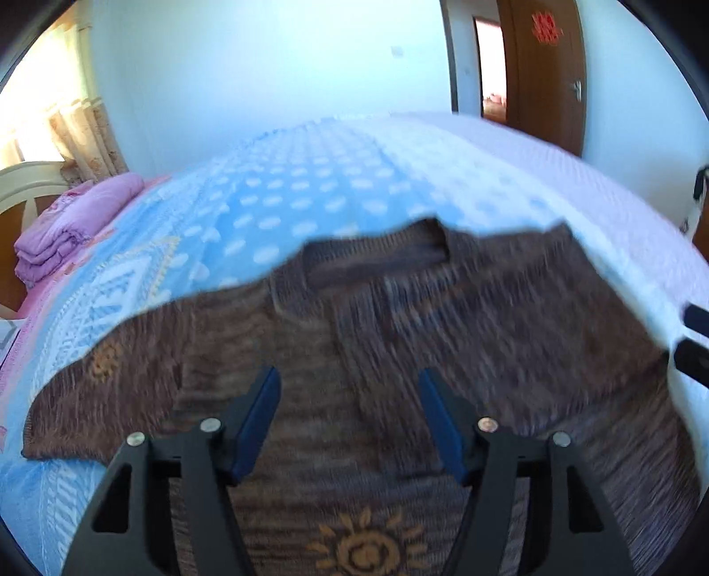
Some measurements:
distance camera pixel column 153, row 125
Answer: Roughly 1.240 m from the viewpoint.
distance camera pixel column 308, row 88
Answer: Roughly 1.394 m from the viewpoint.
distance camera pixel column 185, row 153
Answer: Roughly 1.469 m from the viewpoint.
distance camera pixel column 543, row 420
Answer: Roughly 0.102 m from the viewpoint.
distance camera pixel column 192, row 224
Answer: Roughly 0.350 m from the viewpoint.
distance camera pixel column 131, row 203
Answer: Roughly 0.638 m from the viewpoint.
